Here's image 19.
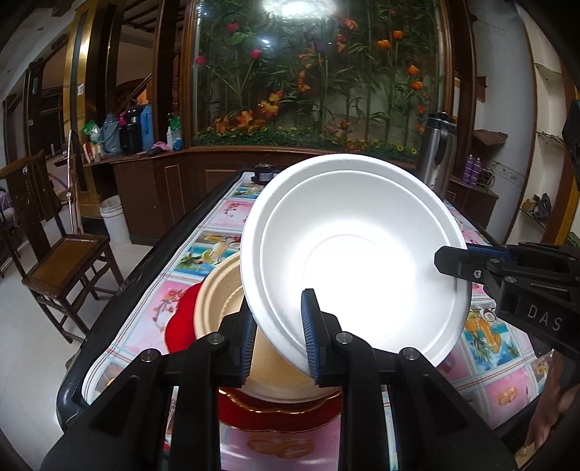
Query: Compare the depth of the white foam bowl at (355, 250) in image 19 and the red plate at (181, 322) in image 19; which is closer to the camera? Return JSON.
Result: {"result": "white foam bowl"}
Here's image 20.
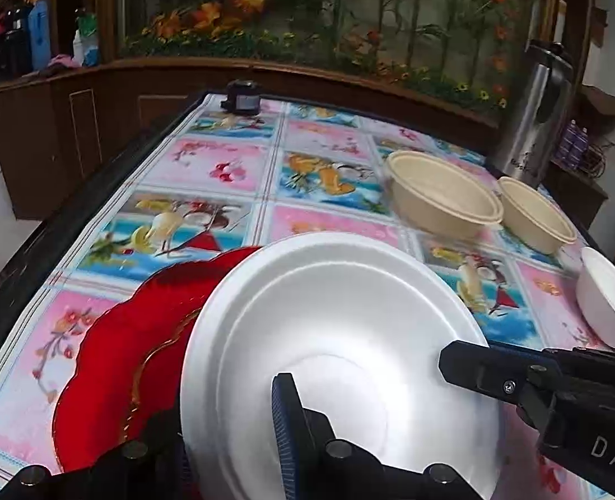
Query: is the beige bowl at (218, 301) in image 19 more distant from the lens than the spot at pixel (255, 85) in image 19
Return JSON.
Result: {"result": false}
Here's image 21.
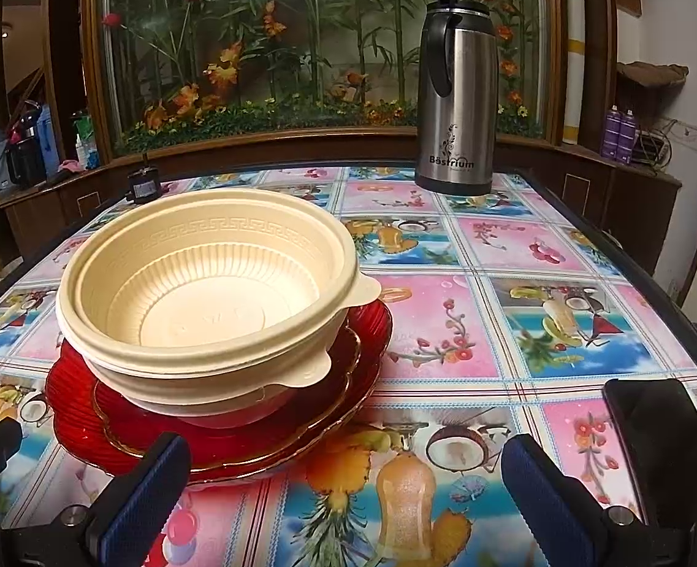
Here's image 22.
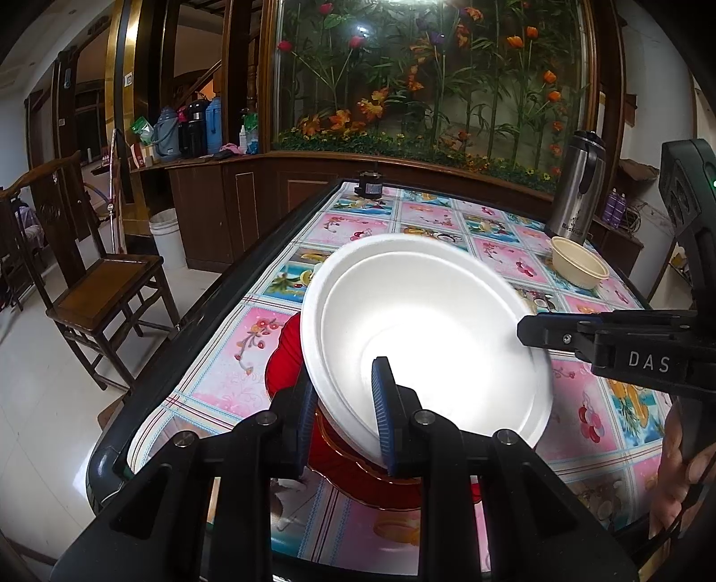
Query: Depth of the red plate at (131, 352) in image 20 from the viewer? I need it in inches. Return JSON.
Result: {"result_in": 5.7}
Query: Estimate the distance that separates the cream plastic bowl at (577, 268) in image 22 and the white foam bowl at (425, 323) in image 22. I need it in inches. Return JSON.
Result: {"result_in": 15.5}
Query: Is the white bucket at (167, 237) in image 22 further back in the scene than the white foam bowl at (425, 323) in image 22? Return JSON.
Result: {"result": true}
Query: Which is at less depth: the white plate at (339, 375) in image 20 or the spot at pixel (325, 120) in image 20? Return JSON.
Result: {"result": "white plate at (339, 375) in image 20"}
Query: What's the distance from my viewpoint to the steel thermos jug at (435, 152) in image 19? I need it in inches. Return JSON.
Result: {"result_in": 20.0}
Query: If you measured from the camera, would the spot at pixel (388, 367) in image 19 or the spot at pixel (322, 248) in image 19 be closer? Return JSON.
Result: {"result": "spot at pixel (388, 367) in image 19"}
